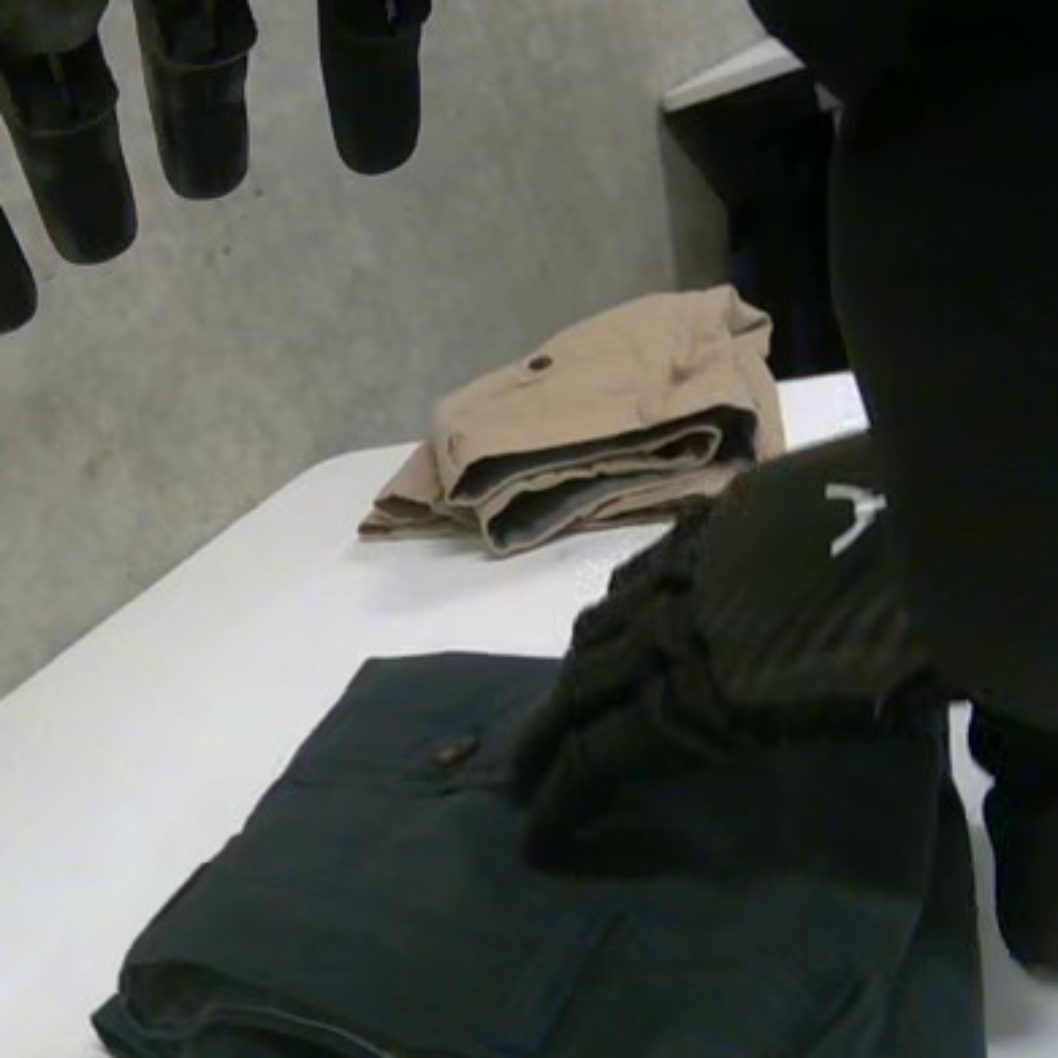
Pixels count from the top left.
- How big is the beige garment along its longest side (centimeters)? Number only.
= 24.6
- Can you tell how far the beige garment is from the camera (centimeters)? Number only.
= 61.7
